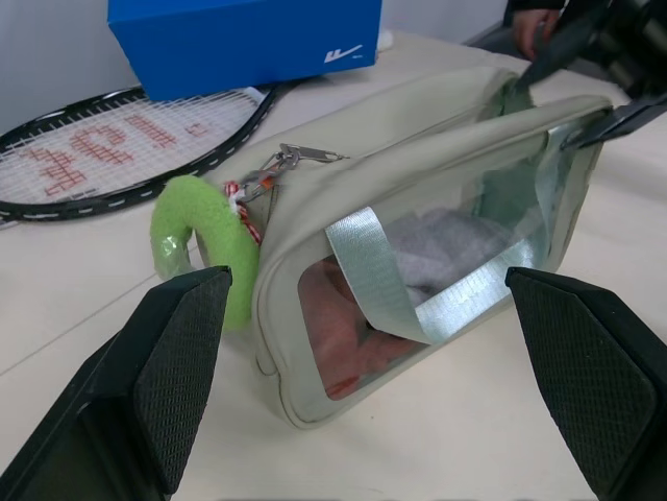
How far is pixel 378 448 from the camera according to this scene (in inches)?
9.48

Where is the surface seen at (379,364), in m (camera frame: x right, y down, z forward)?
(0.028, 0.069, 0.254)

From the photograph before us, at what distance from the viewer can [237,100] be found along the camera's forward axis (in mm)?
541

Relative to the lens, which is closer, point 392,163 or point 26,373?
point 392,163

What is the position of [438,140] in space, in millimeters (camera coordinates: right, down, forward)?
(48, -52, 189)

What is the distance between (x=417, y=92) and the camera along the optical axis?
24.9cm

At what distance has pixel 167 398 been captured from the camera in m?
0.067

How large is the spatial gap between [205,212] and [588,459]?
154 mm

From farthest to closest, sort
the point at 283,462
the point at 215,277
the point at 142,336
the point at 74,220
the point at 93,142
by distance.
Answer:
the point at 93,142
the point at 74,220
the point at 283,462
the point at 215,277
the point at 142,336

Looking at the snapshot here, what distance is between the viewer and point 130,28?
44.7cm

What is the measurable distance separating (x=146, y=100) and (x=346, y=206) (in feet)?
1.568

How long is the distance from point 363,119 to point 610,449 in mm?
201

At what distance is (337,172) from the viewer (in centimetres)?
18.5

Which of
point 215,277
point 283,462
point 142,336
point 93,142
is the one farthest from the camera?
point 93,142

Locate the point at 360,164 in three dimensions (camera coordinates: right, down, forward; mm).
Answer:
(12, -40, 185)

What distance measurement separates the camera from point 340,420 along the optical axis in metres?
0.253

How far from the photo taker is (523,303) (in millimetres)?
96

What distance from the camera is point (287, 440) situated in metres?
0.244

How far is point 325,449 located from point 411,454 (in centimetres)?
5.0

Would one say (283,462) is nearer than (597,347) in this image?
No

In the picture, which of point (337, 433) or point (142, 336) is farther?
point (337, 433)

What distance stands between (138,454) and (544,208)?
255mm

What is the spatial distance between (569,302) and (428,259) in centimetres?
18.0
